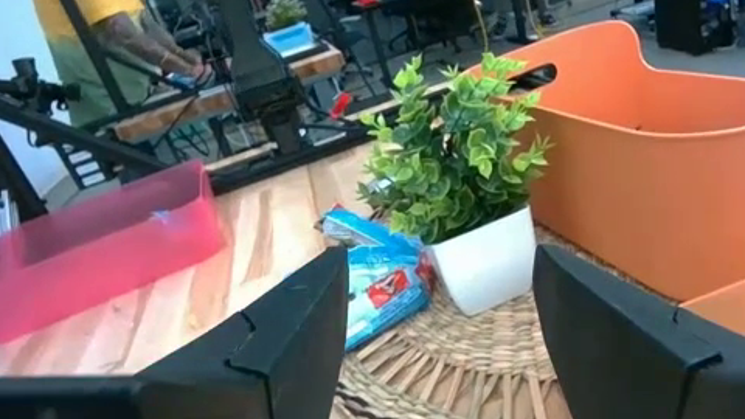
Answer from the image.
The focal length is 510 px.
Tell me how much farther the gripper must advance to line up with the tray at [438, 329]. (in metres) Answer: To be level with the tray at [438, 329], the gripper must still advance 0.190 m.
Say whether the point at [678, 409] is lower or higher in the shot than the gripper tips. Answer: The point at [678, 409] is lower in the shot.
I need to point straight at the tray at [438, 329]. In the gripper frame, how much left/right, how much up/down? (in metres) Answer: To center the tray at [438, 329] on the tool axis, the gripper moves 0.012 m right and 0.154 m down.
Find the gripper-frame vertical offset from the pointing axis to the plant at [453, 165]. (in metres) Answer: The gripper's vertical error to the plant at [453, 165], expressed in its own frame, is 0.034 m down.
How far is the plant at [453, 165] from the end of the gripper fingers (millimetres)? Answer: The distance from the fingertips to the plant at [453, 165] is 184 mm.
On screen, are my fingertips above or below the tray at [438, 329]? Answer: In the picture, the fingertips are above the tray at [438, 329].
